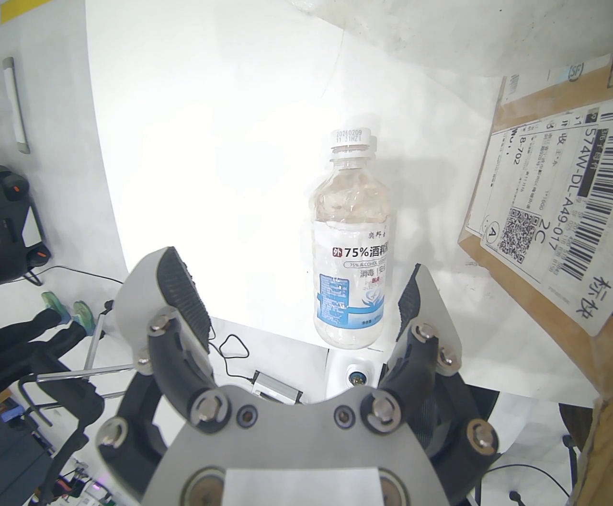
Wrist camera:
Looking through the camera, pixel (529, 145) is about 11.9 cm away.
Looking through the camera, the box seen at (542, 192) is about 10.7 cm away.
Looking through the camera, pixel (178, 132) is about 23.3 cm away.
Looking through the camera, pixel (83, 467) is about 284.9 cm away.
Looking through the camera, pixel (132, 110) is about 23.6 cm away.
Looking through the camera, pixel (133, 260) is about 32.7 cm away.
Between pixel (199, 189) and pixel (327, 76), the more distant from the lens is pixel (199, 189).
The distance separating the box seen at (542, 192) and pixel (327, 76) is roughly 16.9 cm.
